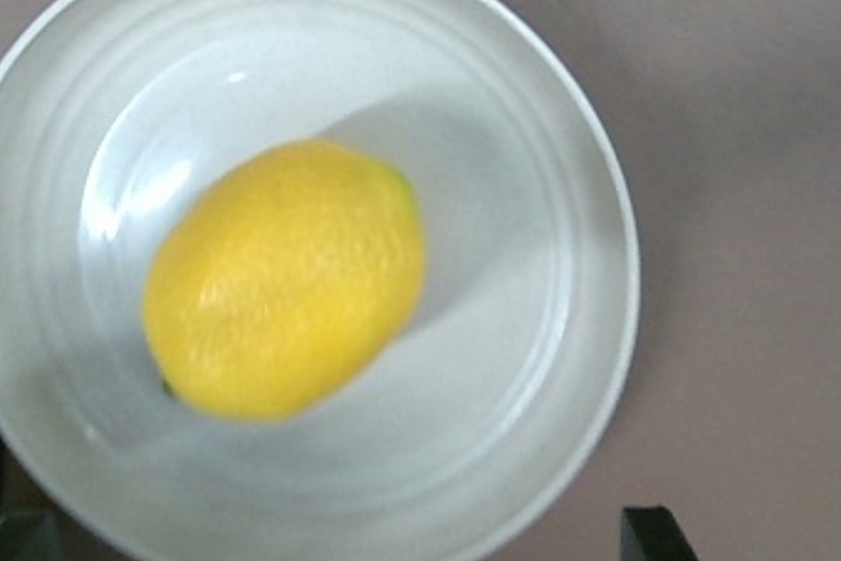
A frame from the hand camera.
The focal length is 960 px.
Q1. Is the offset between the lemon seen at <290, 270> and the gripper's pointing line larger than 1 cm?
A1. Yes.

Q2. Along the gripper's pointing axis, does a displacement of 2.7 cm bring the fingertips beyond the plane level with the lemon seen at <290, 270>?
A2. No.

